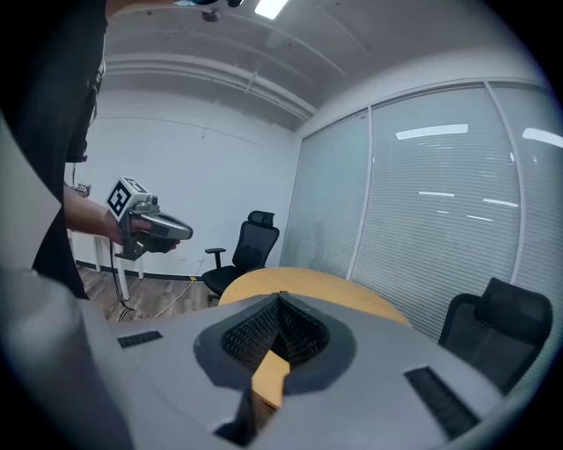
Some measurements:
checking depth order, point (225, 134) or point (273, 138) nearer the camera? point (225, 134)
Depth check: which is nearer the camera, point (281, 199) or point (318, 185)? point (318, 185)
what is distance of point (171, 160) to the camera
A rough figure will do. 4 feet
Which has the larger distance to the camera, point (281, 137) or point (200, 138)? point (281, 137)
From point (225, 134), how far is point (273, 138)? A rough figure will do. 2 feet
